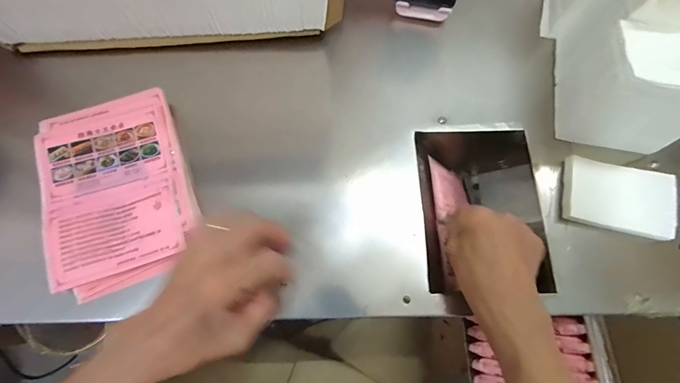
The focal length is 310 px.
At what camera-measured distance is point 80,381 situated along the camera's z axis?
23.8 centimetres

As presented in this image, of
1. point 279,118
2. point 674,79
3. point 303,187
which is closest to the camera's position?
point 674,79

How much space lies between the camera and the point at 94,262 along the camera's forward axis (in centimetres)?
29.0

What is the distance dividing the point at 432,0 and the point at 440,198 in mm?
238

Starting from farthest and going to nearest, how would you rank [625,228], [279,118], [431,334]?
[431,334] > [279,118] > [625,228]

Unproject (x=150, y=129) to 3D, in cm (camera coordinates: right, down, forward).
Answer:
(-19.8, -6.5, 33.0)

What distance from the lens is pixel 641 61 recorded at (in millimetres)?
254

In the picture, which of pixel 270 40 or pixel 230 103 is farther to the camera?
pixel 230 103

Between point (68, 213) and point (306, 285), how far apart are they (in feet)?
1.422

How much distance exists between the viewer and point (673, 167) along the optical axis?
1.124 feet

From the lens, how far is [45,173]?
30.7cm

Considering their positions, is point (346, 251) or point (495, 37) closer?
point (495, 37)

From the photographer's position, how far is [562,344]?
32.8 centimetres

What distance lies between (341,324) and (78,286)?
1.269 ft

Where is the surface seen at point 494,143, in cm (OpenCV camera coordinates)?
(22.5, -7.0, 46.0)

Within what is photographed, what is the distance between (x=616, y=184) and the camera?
0.320 meters

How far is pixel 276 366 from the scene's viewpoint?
46.6 centimetres

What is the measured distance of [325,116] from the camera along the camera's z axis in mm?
537

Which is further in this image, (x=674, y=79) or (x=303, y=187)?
(x=303, y=187)

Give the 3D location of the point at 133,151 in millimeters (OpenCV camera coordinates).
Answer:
(-213, -41, 325)

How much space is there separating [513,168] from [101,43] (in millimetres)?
557

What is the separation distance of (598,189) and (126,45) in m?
0.539

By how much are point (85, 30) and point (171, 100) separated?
12.1 cm
